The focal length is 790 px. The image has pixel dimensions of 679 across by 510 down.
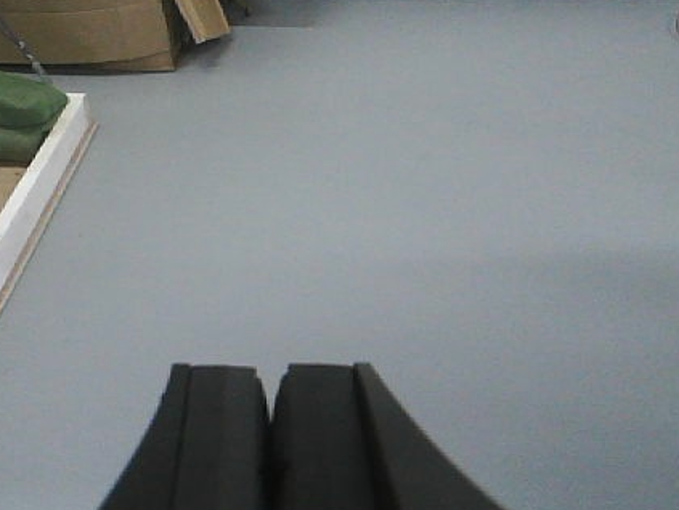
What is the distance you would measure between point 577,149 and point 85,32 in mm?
1287

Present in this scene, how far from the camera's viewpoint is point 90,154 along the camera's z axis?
184.5 centimetres

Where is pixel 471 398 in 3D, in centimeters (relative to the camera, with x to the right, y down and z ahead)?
(20.8, 22.8, 130.8)

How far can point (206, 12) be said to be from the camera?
2.203m

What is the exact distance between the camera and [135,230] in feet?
5.312

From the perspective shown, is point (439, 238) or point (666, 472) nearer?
point (666, 472)

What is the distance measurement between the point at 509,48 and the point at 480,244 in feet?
3.111

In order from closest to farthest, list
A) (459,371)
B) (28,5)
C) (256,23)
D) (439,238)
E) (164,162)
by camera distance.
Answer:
(459,371), (439,238), (164,162), (28,5), (256,23)

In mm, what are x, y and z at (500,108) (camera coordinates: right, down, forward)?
(407, -376, 2054)

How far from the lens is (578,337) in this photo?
1.423 metres

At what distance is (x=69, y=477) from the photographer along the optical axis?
116.0cm

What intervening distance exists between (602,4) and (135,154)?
162.4 cm

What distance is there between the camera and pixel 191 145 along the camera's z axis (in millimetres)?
1886

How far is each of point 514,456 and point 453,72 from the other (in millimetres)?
1272

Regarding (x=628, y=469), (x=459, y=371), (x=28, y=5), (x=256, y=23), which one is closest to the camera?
(x=628, y=469)

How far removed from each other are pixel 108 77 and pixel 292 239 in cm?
90.4

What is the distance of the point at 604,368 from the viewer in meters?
1.372

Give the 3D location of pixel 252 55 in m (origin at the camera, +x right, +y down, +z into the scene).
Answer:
(-0.253, -0.587, 2.287)

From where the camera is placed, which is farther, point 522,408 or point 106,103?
point 106,103

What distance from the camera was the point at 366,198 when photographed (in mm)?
1732

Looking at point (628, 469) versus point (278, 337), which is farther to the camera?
point (278, 337)

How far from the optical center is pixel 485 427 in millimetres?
1264

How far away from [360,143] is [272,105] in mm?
293
